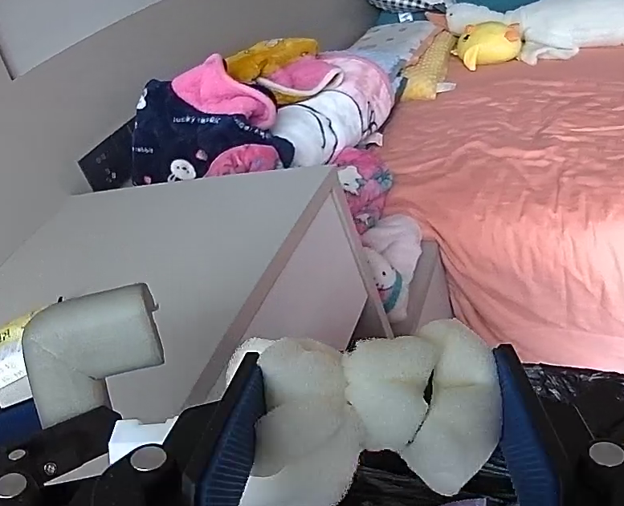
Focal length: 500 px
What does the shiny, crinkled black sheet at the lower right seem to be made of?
It seems to be made of thin plastic, like a bin bag.
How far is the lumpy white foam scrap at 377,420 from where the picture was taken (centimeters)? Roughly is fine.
approximately 11 centimeters
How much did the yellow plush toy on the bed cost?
The photo can't show what the yellow plush toy cost, so I can't tell.
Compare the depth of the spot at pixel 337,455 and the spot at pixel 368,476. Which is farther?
the spot at pixel 368,476
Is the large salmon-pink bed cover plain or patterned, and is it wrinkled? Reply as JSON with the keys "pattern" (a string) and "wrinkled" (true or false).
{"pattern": "plain", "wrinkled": true}
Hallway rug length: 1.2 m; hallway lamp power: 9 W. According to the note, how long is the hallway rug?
1.2 m
